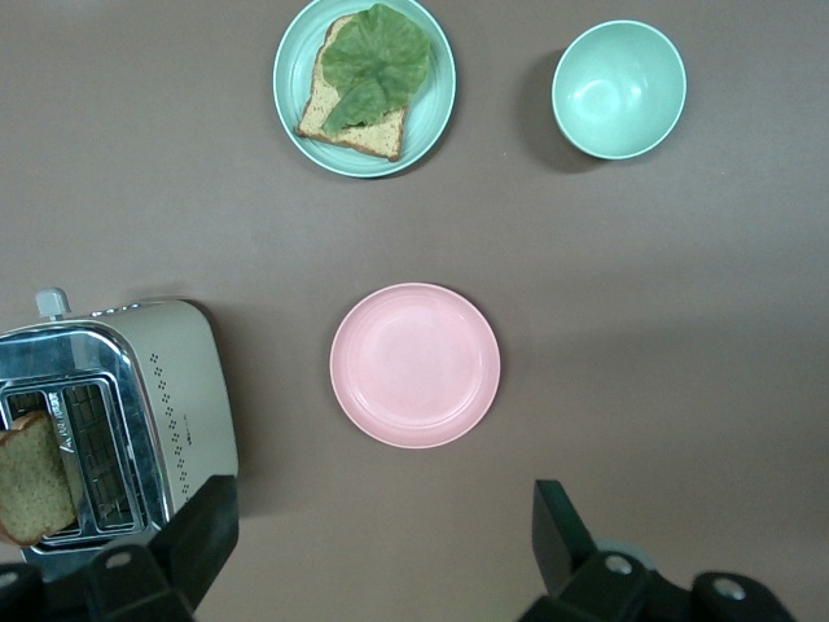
[request] From the pink plate at 416,362, is the light blue plate at 430,110 down or up in the frame?
[reply] up
[request] From this view, does the pink plate at 416,362 appear wider than 3.5 inches? Reply YES or NO.
[reply] YES.
